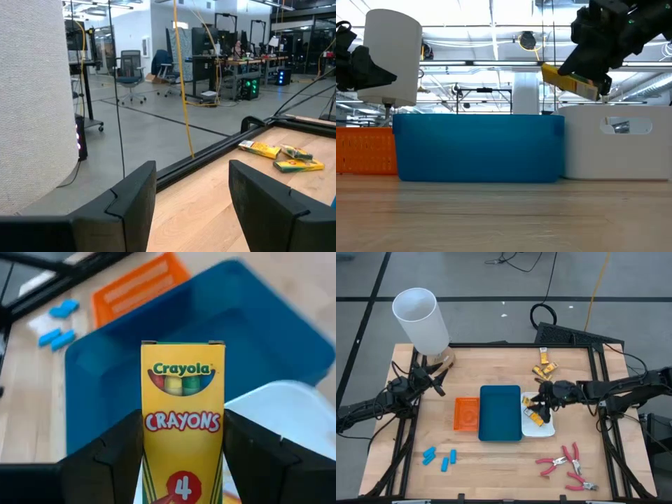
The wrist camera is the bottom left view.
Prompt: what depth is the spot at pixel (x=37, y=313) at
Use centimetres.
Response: 54.8

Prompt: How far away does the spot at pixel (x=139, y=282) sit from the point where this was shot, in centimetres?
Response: 38.2

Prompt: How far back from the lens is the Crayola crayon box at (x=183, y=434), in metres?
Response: 0.093

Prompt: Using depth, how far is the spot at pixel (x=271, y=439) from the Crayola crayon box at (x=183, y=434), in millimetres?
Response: 34

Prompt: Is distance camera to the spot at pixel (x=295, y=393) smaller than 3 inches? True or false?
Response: false

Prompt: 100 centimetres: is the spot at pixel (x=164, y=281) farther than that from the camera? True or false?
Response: false

